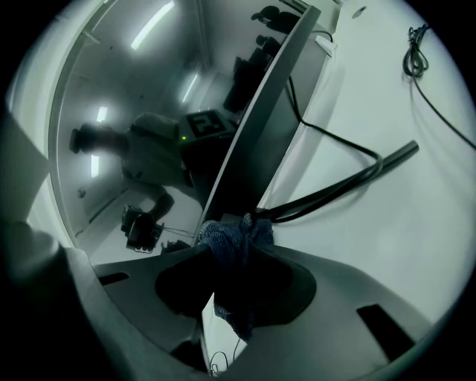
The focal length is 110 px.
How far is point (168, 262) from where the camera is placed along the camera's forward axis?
0.055m

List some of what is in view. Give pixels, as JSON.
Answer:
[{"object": "blue cloth", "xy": [232, 309]}, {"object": "black cable", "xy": [351, 181]}]
